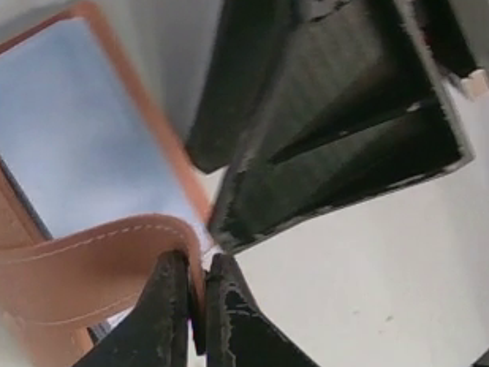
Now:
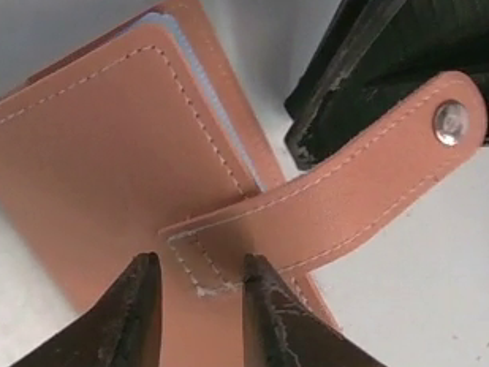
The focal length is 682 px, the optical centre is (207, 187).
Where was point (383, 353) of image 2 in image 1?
[293, 327]
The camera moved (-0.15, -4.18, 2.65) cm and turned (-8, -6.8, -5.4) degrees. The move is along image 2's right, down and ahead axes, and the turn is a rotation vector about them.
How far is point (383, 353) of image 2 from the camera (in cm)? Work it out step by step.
In image 1: (293, 327)
Lens distortion: small
Without the rotation = (293, 327) rotated by (8, 6.8, 5.4) degrees = (365, 243)
Parallax in y = 243 - 353 = -110 px
Pixels from centre = 243 - 187 = 56 px
Depth = (focal length * move down - pixels from centre * move ahead) / parallax = (682 * (-4.18) - 56 * 2.65) / (-110) = (-2850.76 - 148.4) / (-110) = -2999.16 / (-110) = 27.3 cm
